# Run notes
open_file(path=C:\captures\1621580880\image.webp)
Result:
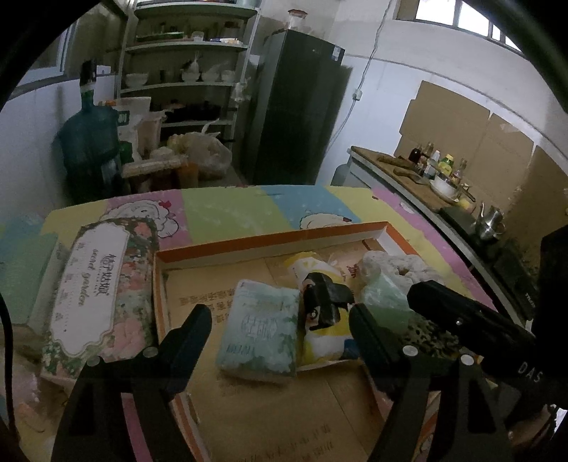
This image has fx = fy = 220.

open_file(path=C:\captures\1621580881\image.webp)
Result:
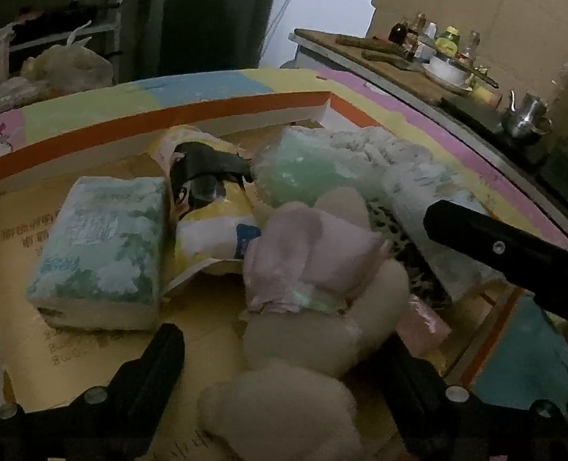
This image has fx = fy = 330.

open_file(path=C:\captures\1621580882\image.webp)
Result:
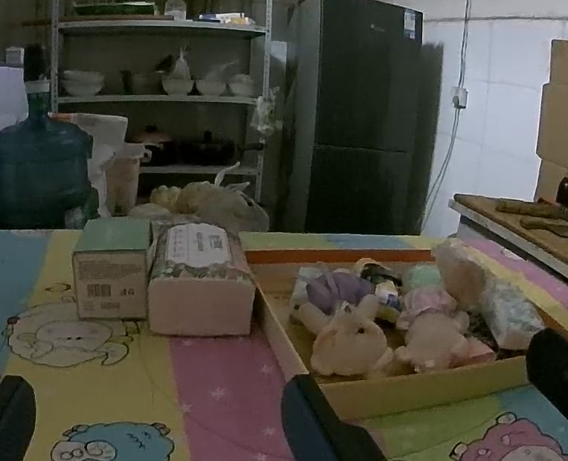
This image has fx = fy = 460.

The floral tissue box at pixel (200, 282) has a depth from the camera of 34.7 cm.
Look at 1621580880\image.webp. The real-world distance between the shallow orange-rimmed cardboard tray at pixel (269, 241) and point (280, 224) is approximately 7.4 cm.
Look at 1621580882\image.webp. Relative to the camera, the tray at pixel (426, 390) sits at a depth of 30.0 cm.
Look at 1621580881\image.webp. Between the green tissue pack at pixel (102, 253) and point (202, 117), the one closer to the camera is the green tissue pack at pixel (102, 253).
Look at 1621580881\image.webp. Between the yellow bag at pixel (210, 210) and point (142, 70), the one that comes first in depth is the yellow bag at pixel (210, 210).
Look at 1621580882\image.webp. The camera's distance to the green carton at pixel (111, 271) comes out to 35.5 cm.
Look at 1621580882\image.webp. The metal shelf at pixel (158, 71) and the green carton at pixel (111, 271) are 193.4 cm apart.
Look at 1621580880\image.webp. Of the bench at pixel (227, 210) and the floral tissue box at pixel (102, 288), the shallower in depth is the floral tissue box.
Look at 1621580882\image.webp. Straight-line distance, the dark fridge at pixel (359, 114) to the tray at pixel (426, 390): 190.8 cm.
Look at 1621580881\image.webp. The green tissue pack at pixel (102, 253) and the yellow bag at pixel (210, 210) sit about 4.8 cm from each other.
